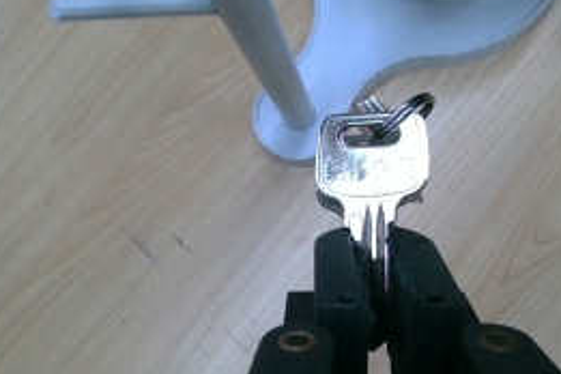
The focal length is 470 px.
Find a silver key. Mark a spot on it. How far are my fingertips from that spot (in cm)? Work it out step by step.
Where the fingertips would meet: pixel (362, 271), depth ≈ 11.4 cm
Silver key: pixel (370, 175), depth ≈ 11.1 cm
Ahead = object depth − fingertip depth = 11.1 − 11.4 = -0.3 cm
Right of the fingertips ≈ 0.2 cm
Down from the fingertips ≈ -2.3 cm
Distance = √(ahead² + right² + down²) = √((-0.3)² + 0.2² + (-2.3)²) = 2.3 cm
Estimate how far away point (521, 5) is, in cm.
27.7
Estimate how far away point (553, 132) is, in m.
0.280
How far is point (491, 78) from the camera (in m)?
0.288
